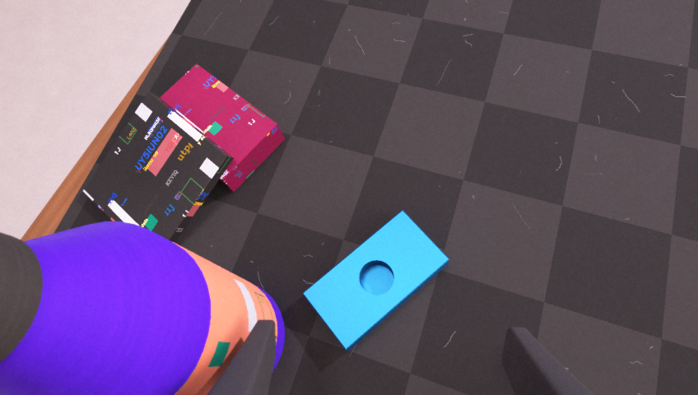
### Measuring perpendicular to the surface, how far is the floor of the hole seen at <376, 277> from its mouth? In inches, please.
0.5

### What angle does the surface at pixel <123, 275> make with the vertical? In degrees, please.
27

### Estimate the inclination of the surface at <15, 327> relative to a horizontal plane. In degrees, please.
90

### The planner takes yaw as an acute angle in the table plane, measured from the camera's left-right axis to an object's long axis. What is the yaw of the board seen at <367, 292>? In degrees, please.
39

